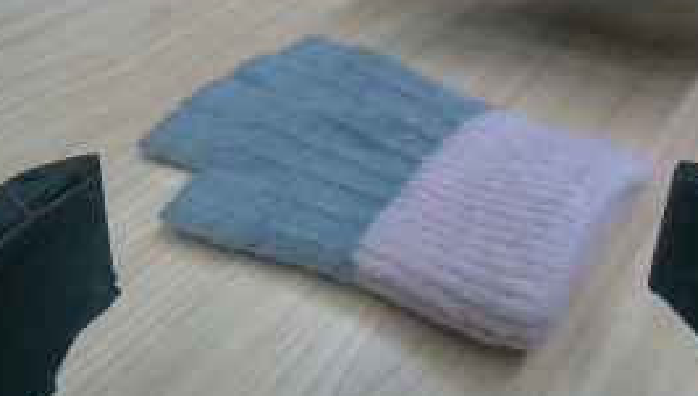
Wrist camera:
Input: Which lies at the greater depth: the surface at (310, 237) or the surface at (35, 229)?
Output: Checking the surface at (310, 237) against the surface at (35, 229), the farther from the camera turns out to be the surface at (310, 237).
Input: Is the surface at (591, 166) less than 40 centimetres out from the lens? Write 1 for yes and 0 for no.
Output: 1
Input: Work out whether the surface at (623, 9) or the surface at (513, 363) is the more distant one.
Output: Checking the surface at (623, 9) against the surface at (513, 363), the farther from the camera turns out to be the surface at (623, 9).
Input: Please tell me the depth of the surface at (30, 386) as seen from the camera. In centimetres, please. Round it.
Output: In camera coordinates, the surface at (30, 386) has a depth of 7 centimetres.
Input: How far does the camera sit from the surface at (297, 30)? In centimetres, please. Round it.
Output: In this image, the depth of the surface at (297, 30) is roughly 28 centimetres.
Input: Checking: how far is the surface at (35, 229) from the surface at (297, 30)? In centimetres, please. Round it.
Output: A straight line from the surface at (35, 229) to the surface at (297, 30) would be 23 centimetres long.
